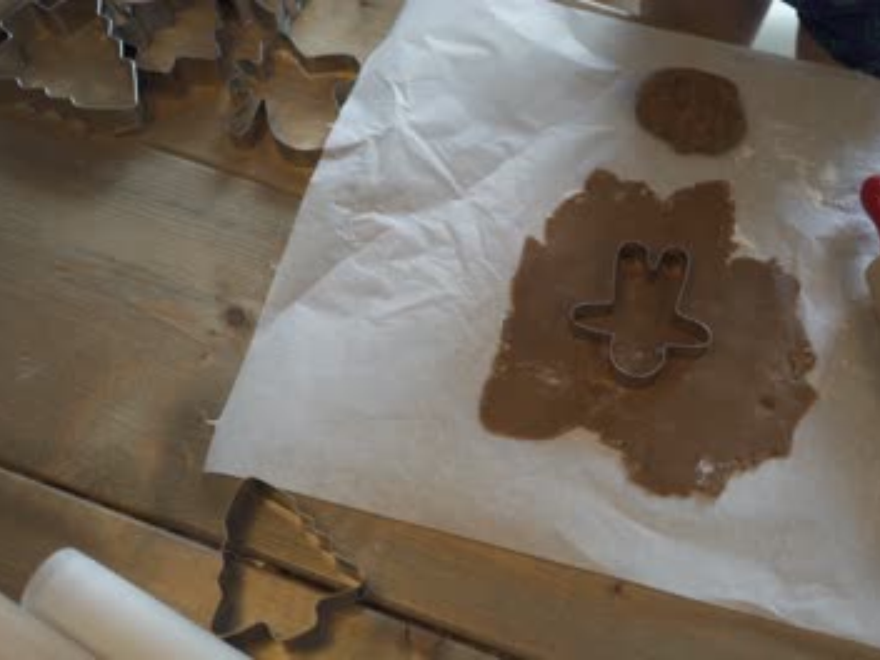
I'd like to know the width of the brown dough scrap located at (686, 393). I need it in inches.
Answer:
6.7 inches
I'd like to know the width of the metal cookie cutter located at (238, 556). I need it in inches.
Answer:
2.3 inches
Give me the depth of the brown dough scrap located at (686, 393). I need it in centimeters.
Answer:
66.3 centimeters
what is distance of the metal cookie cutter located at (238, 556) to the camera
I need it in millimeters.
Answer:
617 millimeters
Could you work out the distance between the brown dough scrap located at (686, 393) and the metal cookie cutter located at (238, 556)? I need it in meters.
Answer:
0.242 meters
